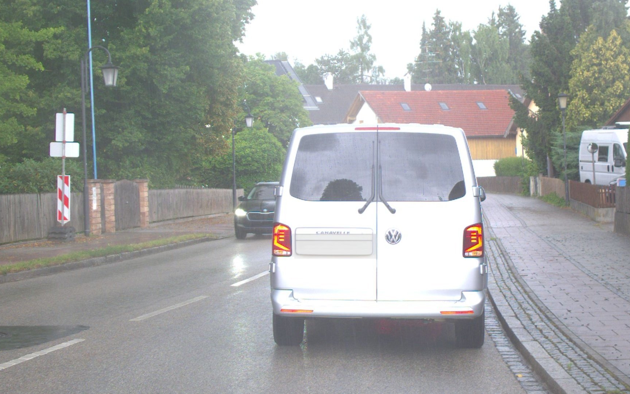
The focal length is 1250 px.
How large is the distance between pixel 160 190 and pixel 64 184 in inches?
327

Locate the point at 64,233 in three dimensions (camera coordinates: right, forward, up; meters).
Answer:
(-5.62, 27.90, -0.81)

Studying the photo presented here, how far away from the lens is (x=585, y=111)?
48526 millimetres

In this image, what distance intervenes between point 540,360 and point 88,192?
21.8 meters

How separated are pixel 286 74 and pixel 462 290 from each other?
65708mm

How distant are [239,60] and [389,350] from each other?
32460 mm

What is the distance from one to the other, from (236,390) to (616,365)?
2848 mm

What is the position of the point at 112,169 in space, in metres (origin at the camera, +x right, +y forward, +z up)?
(-5.94, 36.59, 0.79)

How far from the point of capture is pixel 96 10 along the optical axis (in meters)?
36.4

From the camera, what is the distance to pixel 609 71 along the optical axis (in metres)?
48.8

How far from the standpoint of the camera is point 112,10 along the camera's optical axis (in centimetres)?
3649

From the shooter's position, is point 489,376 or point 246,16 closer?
point 489,376

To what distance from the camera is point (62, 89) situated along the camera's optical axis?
36.2 metres

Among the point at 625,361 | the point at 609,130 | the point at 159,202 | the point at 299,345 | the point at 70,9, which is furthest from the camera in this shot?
the point at 609,130

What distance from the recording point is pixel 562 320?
1229 centimetres

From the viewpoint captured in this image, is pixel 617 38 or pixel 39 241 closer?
pixel 39 241

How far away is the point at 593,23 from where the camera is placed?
5310 cm

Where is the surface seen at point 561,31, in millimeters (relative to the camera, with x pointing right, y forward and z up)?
(10709, 54229, 7120)

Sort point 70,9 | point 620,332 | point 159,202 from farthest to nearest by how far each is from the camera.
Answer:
1. point 159,202
2. point 70,9
3. point 620,332

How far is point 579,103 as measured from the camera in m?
50.6

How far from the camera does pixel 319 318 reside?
1014cm

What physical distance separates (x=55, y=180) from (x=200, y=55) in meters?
9.78

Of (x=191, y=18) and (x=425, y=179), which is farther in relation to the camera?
(x=191, y=18)
